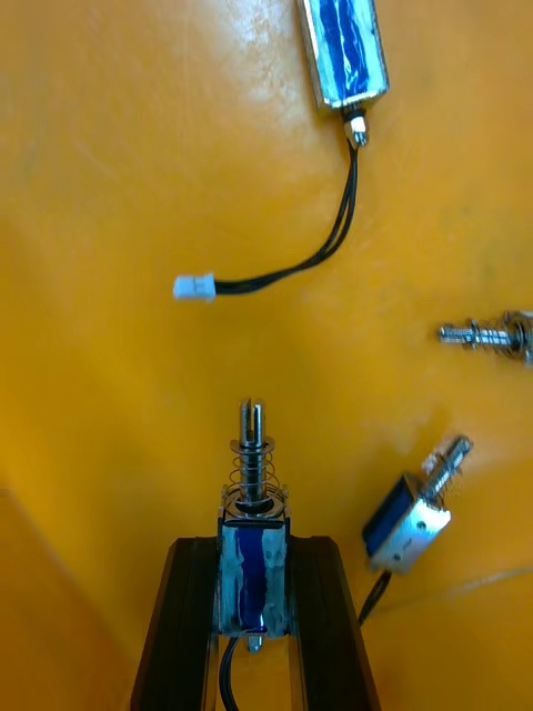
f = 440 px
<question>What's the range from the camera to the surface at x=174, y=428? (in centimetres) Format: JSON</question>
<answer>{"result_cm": 14.8}</answer>
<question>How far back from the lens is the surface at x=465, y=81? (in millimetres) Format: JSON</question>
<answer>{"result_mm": 114}</answer>
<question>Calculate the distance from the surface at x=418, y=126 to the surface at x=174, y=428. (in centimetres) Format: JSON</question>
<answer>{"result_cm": 11.7}</answer>
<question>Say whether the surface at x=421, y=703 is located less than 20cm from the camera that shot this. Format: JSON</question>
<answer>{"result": true}</answer>
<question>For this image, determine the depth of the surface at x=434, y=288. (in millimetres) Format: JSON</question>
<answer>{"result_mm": 131}</answer>
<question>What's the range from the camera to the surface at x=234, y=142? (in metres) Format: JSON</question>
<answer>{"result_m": 0.119}</answer>
